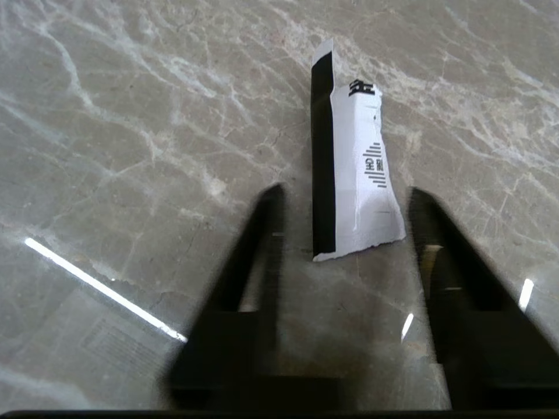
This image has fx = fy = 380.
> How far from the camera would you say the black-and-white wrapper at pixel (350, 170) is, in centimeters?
Around 11.4 cm.
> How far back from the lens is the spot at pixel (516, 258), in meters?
About 0.119 m.
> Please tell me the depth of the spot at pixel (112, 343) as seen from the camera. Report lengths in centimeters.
Approximately 10.0 cm.
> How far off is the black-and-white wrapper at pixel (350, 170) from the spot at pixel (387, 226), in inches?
Just about 0.9 in.
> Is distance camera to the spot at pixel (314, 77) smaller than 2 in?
Nope
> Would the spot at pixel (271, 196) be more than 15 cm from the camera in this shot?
Nope
